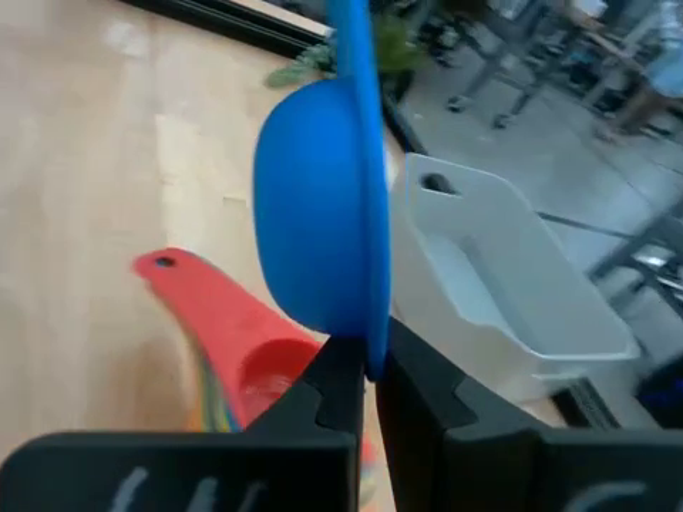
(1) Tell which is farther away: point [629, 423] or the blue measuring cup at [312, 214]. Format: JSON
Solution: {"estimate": "point [629, 423]"}
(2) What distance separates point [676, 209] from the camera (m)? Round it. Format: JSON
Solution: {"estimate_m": 2.29}
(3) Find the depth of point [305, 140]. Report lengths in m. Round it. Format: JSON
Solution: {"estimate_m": 0.08}
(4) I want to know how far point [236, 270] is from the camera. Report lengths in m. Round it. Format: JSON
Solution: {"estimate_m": 0.32}
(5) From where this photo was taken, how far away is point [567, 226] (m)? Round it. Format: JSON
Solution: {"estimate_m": 3.02}
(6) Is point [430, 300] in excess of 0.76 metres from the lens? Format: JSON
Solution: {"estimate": false}
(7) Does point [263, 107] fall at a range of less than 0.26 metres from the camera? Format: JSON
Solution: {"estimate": false}
